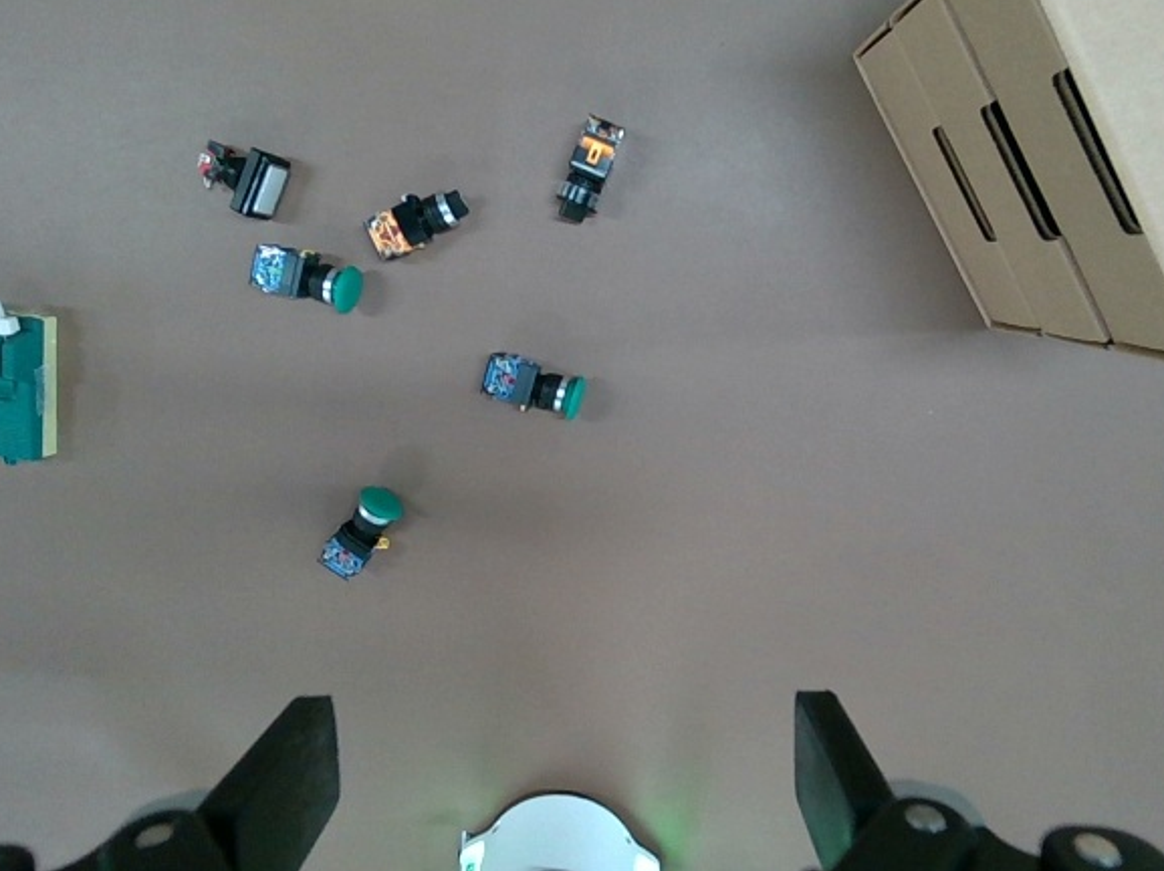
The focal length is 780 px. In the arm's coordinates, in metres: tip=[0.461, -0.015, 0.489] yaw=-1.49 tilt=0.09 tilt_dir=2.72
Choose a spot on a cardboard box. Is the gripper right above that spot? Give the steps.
Cardboard box: at (1064, 85)
Going straight down, the gripper lands at: (624, 379)
Offset right in the image ≈ 0.218 m
Offset up in the image ≈ 0.176 m
Image right, in the arm's axes = (cos(yaw), sin(yaw)) = (cos(-1.49), sin(-1.49)) = (0.081, -0.997)
Image up, in the arm's axes = (-sin(yaw), cos(yaw)) = (0.997, 0.081)
Move = offset right × image right + offset up × image up = 0.218 × (0.081, -0.997) + 0.176 × (0.997, 0.081) = (0.193, -0.203) m
New position = tip + move = (0.461, -0.015) + (0.193, -0.203) = (0.654, -0.218) m
Length of the move = √(0.193² + (-0.203)²) = 0.280 m
Lined up (within 0.02 m)? 0.280 ≥ 0.02, so no
